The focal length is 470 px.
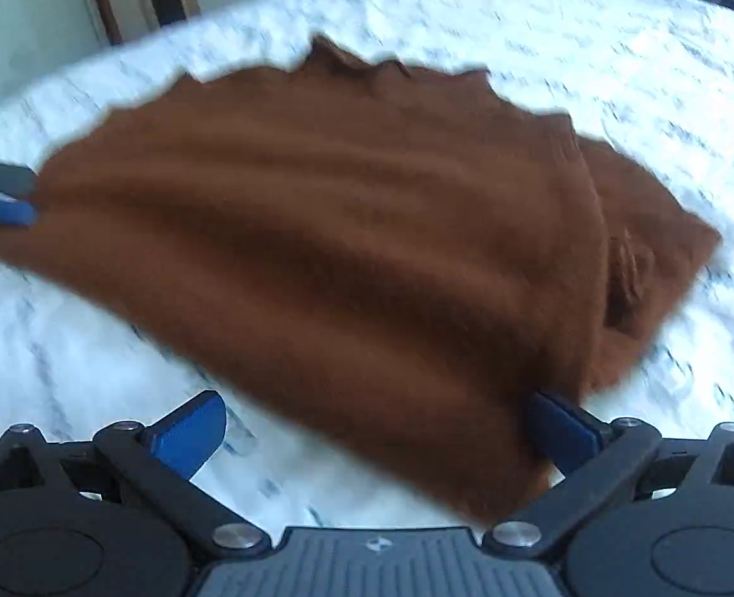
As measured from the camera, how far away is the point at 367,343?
0.176 meters

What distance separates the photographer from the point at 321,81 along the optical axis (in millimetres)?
350

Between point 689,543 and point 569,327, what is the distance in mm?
113

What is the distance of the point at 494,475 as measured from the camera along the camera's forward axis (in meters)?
0.134

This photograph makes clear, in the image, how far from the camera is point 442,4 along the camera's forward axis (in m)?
0.482

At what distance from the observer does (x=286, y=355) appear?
0.176 m

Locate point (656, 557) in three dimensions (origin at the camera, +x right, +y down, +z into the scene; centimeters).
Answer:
(3.7, 3.4, 4.7)

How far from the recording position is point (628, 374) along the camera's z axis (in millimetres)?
161

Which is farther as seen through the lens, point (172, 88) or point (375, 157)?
point (172, 88)

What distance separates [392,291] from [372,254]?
0.061 ft

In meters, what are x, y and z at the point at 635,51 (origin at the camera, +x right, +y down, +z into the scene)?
(0.259, -0.236, 0.361)

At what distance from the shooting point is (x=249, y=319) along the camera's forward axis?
19.2 centimetres

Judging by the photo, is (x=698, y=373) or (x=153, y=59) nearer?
(x=698, y=373)

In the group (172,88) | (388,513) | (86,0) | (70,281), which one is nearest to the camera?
(388,513)

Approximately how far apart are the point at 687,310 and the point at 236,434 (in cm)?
19.4

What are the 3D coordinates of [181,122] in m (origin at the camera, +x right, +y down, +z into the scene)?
(-0.146, -0.136, 0.334)

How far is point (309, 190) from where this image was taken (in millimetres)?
226

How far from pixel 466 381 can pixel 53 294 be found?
0.232 meters

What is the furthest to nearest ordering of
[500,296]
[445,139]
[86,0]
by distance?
[86,0]
[445,139]
[500,296]

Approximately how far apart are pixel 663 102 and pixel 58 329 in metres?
0.439

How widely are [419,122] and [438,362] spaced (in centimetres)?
18.4

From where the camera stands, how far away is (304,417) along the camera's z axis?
0.537ft
